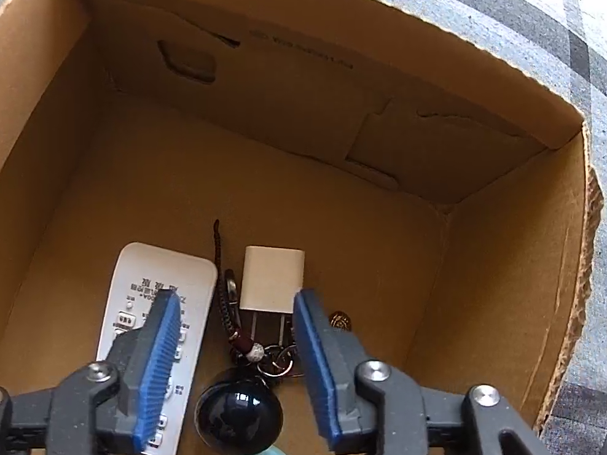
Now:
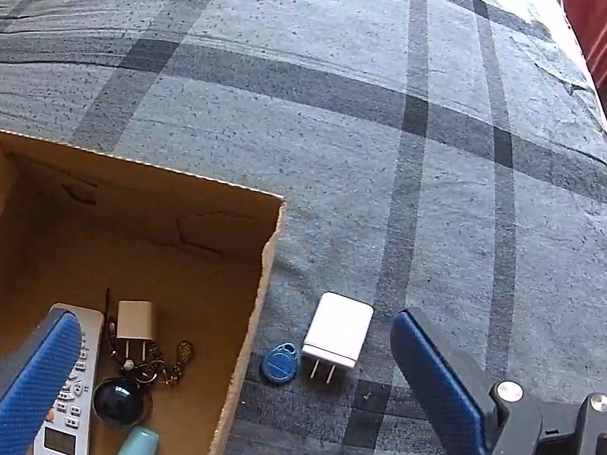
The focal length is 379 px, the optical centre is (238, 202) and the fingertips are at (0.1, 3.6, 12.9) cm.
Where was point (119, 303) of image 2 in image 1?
[247, 249]
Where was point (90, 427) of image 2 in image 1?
[178, 447]
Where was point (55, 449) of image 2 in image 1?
out of view
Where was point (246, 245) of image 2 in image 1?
[446, 170]
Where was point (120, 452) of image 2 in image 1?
out of view
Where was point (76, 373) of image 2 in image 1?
[173, 365]
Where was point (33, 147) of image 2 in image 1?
out of view
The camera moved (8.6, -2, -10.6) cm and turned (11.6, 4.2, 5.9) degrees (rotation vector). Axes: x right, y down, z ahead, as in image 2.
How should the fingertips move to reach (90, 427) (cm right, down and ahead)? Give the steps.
In image 1: (178, 447)
Lens distortion: too large to triangulate
Estimated depth: about 23.2 cm
Right of the camera: about -11.1 cm
Down from the camera: about 16.9 cm
Offset = (right, down, depth) - fingertips = (-11.1, 16.9, 23.2) - (0.1, 3.6, 12.9) = (-11.2, 13.3, 10.3) cm
Between the fingers? no
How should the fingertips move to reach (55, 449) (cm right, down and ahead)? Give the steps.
In image 1: out of view, so can't triangulate
Estimated depth: about 21.8 cm
Right of the camera: about -13.9 cm
Down from the camera: about 18.8 cm
Offset = (right, down, depth) - fingertips = (-13.9, 18.8, 21.8) - (0.1, 3.6, 12.9) = (-14.0, 15.2, 8.9) cm
Between the fingers? no
